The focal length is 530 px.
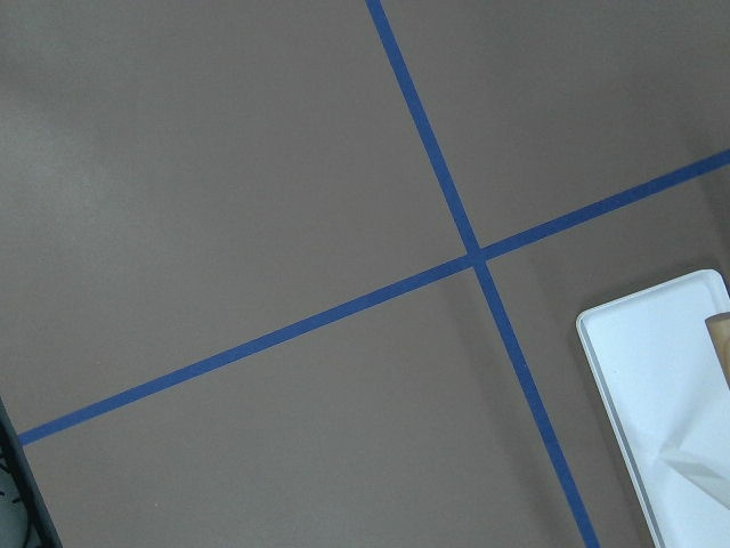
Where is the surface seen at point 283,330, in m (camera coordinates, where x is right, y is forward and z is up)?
(-0.065, 0.417, -0.042)

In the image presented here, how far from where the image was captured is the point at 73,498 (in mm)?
437

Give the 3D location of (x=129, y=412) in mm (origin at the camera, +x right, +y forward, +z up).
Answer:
(-192, 431, -110)

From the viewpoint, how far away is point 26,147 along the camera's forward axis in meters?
0.43

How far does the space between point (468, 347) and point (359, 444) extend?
0.11 m

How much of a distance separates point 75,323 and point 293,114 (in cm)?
24.5

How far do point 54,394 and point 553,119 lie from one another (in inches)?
17.80

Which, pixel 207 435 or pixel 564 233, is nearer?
pixel 564 233

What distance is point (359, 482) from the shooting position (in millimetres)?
415

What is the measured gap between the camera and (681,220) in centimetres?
38.7

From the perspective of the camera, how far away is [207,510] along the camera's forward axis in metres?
0.43

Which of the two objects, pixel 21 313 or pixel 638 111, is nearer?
pixel 638 111

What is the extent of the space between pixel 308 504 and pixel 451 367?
0.16 meters

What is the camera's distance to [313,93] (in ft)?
1.34

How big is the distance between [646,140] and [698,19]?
0.09 meters

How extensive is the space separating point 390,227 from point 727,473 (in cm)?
30.6

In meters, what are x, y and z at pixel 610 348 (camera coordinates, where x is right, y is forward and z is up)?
(0.181, 0.392, -0.053)

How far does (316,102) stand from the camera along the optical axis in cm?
40.9

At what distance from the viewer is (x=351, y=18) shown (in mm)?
405

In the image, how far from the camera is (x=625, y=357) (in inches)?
15.40

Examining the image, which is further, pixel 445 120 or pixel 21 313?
pixel 21 313
